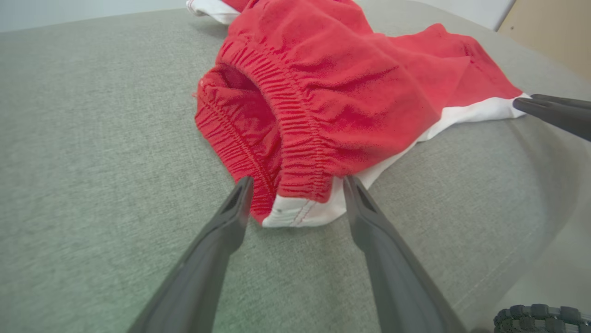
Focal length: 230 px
1. The gathered elastic waistband @ [296, 129] nearer to the lens than point [457, 223]? (Y/N)
Y.
2. Point [297, 251] nearer to the lens than point [200, 282]? (Y/N)
N.
3. How far from the camera would you say point [95, 300] is? Measure in cm. Round it. Answer in a sentence.
Measured from the camera, point [95, 300] is 9 centimeters away.
